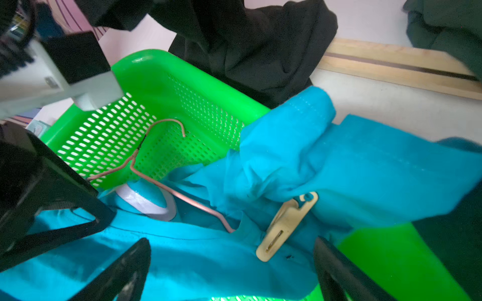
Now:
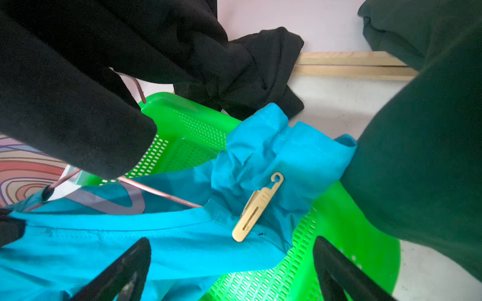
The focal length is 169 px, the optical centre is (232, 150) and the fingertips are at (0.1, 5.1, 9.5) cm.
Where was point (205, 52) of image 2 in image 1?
[222, 7]
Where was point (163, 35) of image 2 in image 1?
out of view
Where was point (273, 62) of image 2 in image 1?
[301, 41]
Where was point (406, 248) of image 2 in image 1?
out of view
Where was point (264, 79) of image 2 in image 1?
[285, 61]
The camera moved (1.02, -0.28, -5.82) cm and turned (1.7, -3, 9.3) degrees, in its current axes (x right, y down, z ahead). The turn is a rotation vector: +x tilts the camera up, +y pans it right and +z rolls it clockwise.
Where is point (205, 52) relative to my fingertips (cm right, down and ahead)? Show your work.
Match in image 1: (222, 7)
Lens distortion: small
Without the rotation = (222, 7) rotated by (-1.7, 3, -9.3) degrees = (209, 19)
Disparity in y = 19 - 52 = -33 px
Pixels from centre = 19 - 150 = -131 px
Depth = (focal length · move down - pixels from centre · move ahead) / disparity = (169 · (-0.28) - (-131) · (-5.82)) / (-33) = (-47.32 - 762.42) / (-33) = -809.74 / (-33) = 24.5 cm
Right of the camera ≈ -4.0 cm
Down from the camera ≈ -13.3 cm
Offset = (right, down, depth) - fingertips = (-4.0, -13.3, 24.5) - (0.1, 5.1, 9.5) = (-4.1, -18.4, 15.0) cm
Between the fingers? no
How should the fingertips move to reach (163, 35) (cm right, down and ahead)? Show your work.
Match in image 1: out of view, so can't triangulate
Depth by eye ≈ 18.5 cm
Right of the camera ≈ -7.6 cm
Down from the camera ≈ -11.8 cm
Offset = (right, down, depth) - fingertips = (-7.6, -11.8, 18.5) - (0.1, 5.1, 9.5) = (-7.7, -16.9, 9.0) cm
Between the fingers? no
